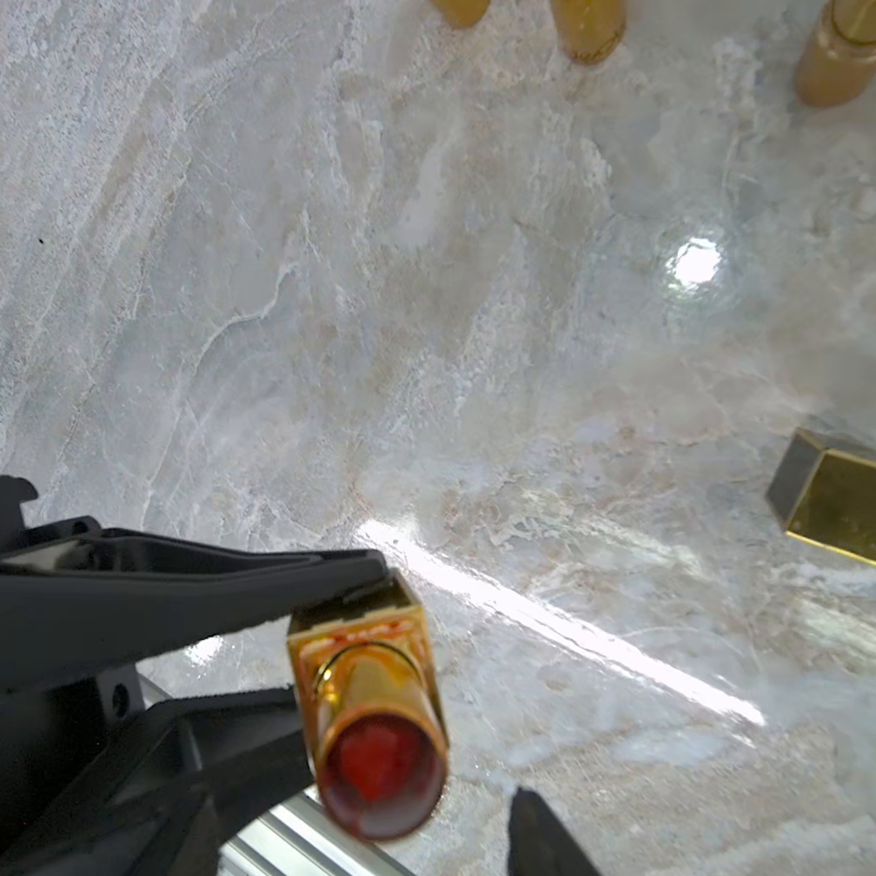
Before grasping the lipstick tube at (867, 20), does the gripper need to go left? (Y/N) N.
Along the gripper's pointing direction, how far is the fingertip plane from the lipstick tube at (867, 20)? It's 8.8 cm.
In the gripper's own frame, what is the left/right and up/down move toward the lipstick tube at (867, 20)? It's 10.3 cm to the right and 11.5 cm up in the gripper's frame.
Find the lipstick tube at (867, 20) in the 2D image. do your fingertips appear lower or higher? In the 2D image, the fingertips appear lower than the lipstick tube at (867, 20).
